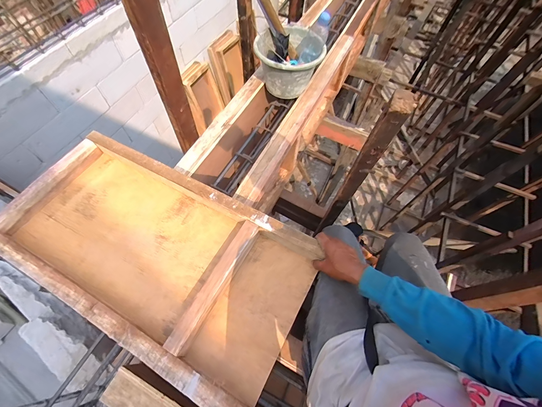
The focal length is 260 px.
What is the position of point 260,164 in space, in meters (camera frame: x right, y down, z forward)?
(-0.035, -0.127, 0.840)

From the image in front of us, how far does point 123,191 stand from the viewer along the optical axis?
75.9 cm

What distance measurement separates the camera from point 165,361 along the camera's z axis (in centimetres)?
50.4

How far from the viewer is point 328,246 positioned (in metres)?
0.594

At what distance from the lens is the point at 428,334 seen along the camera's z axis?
0.424 m

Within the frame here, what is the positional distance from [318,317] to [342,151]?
208.6cm

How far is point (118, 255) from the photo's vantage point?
2.182 ft

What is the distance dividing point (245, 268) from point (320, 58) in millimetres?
729

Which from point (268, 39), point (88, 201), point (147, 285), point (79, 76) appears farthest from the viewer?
point (79, 76)

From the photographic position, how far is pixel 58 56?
1.533 m

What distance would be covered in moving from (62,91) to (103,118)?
1.188 feet

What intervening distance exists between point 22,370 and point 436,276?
7.886 feet

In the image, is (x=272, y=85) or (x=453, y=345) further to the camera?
(x=272, y=85)

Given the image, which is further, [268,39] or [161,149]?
[161,149]

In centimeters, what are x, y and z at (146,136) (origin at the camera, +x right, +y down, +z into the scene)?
(-115.2, -61.9, 237.2)

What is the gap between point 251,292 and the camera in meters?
0.614

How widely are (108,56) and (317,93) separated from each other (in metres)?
1.649

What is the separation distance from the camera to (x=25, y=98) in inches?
57.73

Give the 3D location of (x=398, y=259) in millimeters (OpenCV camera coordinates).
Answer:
(337, 149, 676)

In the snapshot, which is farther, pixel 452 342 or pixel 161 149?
pixel 161 149

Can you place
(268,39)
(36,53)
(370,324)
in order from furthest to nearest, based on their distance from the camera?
(36,53) > (268,39) > (370,324)

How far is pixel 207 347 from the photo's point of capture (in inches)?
21.96

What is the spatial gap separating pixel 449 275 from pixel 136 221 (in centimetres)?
124.4
